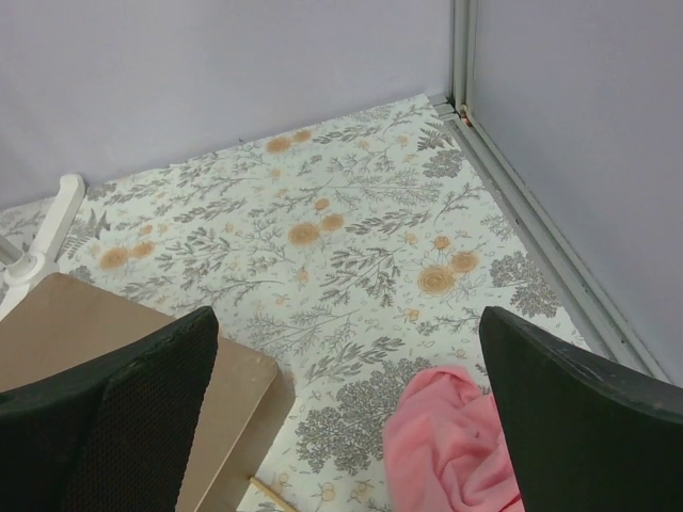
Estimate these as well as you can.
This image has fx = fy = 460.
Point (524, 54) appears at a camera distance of 0.545 m.
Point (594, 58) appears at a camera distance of 0.426 m.
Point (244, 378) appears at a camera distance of 0.405 m.
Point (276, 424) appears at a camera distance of 0.431 m.
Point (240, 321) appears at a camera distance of 0.526 m.
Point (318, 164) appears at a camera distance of 0.679 m.
